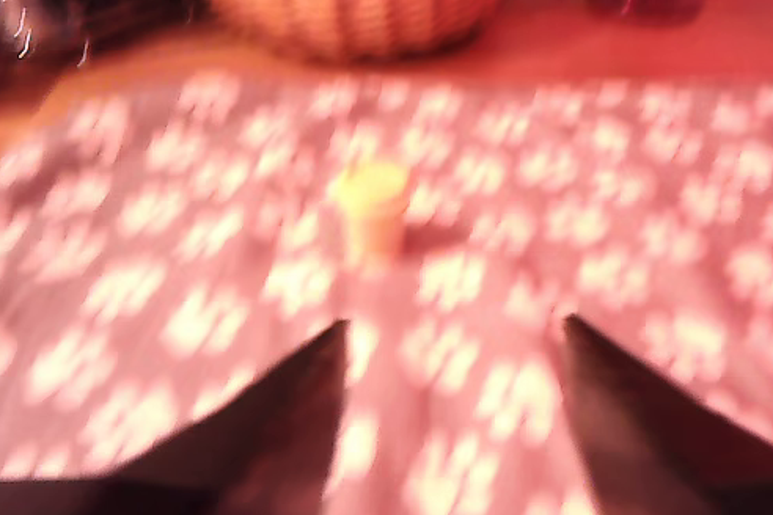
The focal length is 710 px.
### open gripper how much for the coffee capsule at column 371, row 211 in millimeters?
28 millimetres

### Could you tell me how far apart the soft cloth at column 704, row 241 and the coffee capsule at column 371, row 211 really are in millimeters?
166 millimetres

### Give the depth of the coffee capsule at column 371, row 211 relative to the camera. (Unit: millimeters)
308 millimetres

### Please estimate the real-world length of the coffee capsule at column 371, row 211, taking its longest visible dimension. (Unit: millimeters)
50 millimetres

### How far does the camera sit from the soft cloth at column 704, row 241 in millimeters?
349 millimetres

